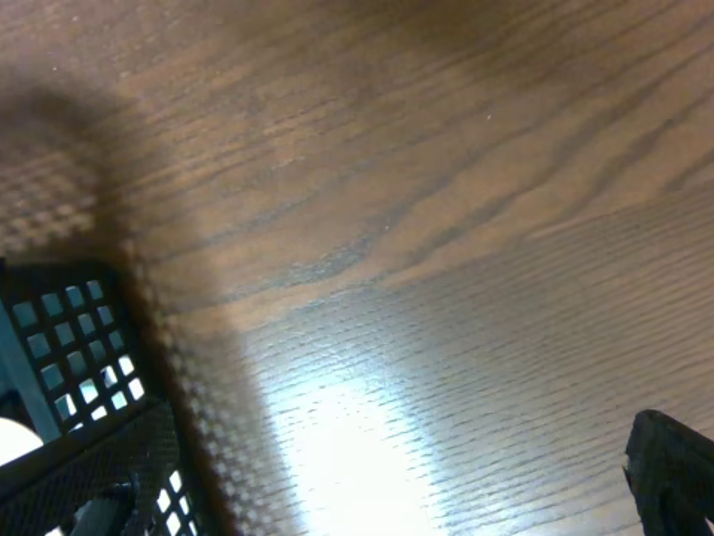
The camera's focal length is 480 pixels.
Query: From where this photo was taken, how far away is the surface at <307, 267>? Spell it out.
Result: twenty-four centimetres
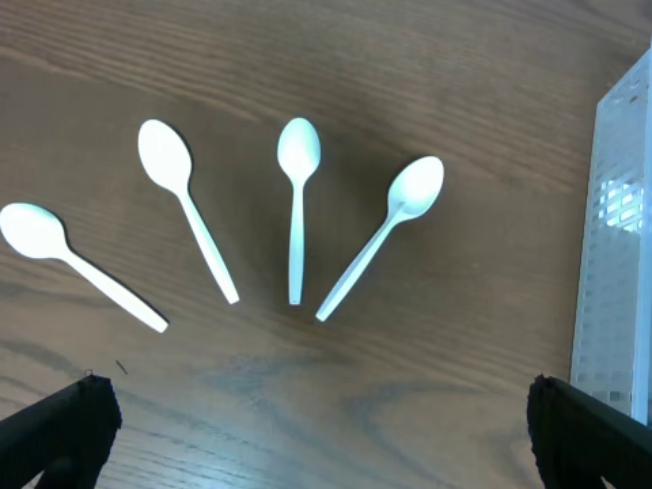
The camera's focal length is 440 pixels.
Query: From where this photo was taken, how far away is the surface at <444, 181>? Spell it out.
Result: thirty-nine centimetres
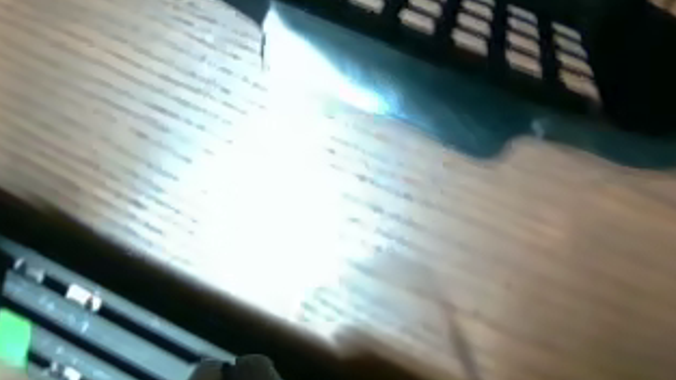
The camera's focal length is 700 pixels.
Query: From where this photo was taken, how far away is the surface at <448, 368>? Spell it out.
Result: twenty-seven centimetres
